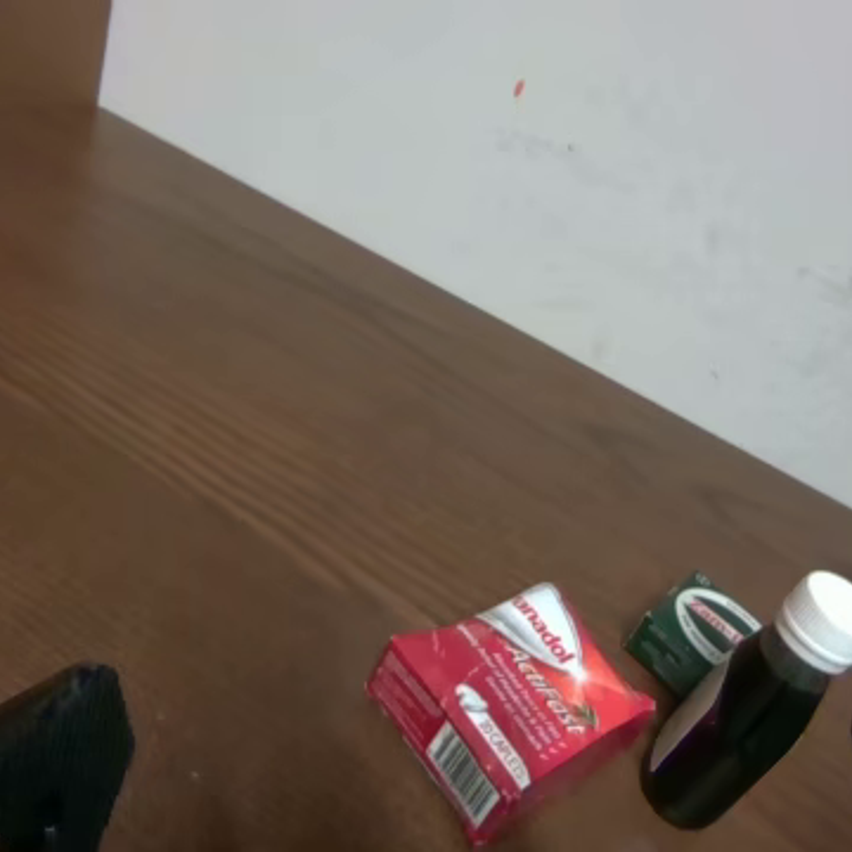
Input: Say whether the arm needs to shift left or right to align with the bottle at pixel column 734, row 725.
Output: right
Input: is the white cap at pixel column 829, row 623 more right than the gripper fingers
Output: Yes
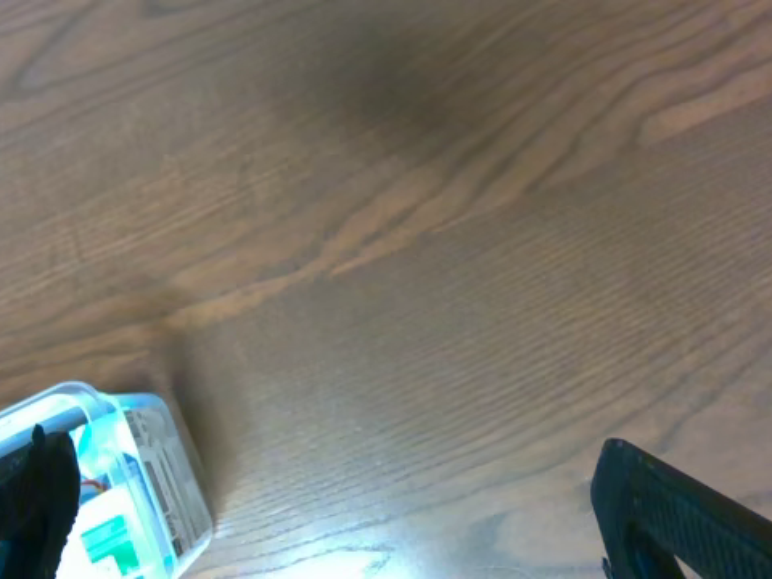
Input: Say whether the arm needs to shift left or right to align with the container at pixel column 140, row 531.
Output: left
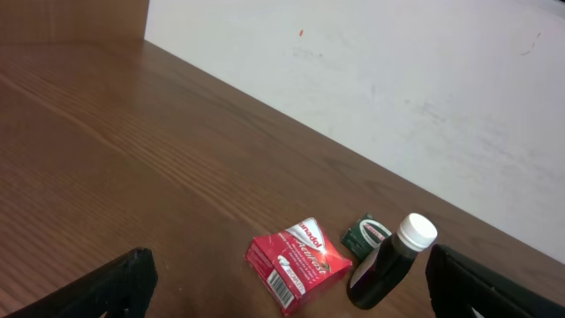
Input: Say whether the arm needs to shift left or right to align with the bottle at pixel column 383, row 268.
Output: right
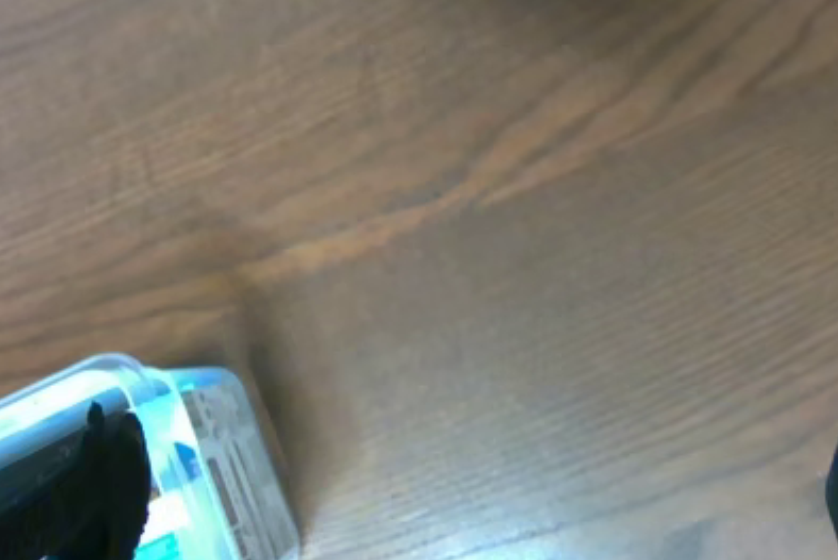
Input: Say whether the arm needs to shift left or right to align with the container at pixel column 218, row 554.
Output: left
